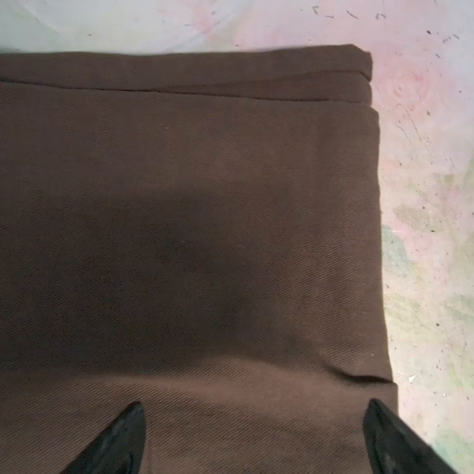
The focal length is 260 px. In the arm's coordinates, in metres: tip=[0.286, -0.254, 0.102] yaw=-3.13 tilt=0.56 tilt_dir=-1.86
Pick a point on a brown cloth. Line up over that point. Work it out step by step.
Brown cloth: pixel (133, 211)
Spot straight below the gripper: (232, 362)
Offset right in the picture ≈ -0.055 m
Offset up in the picture ≈ 0.079 m
Picture right, in the arm's axes = (cos(yaw), sin(yaw)) = (cos(-3.13), sin(-3.13)) = (-1.000, -0.012)
Picture up, in the arm's axes = (-sin(yaw), cos(yaw)) = (0.012, -1.000)
Move = offset right × picture right + offset up × picture up = -0.055 × (-1.000, -0.012) + 0.079 × (0.012, -1.000) = (0.056, -0.078) m
Target = tip + move = (0.286, -0.254) + (0.056, -0.078) = (0.342, -0.332) m
Distance to move = √(0.056² + (-0.078)²) = 0.096 m
Lined up already (within 0.02 m)? 0.096 ≥ 0.02, so no
